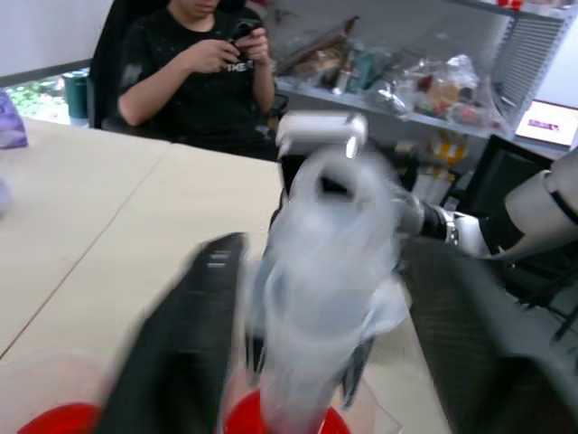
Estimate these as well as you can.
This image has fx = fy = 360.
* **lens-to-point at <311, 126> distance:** 18cm
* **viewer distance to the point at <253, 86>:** 109cm
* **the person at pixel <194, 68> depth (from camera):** 90cm
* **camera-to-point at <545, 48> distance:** 136cm
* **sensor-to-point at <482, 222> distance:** 36cm
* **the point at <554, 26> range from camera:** 132cm
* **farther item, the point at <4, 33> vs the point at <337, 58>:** the point at <337, 58>
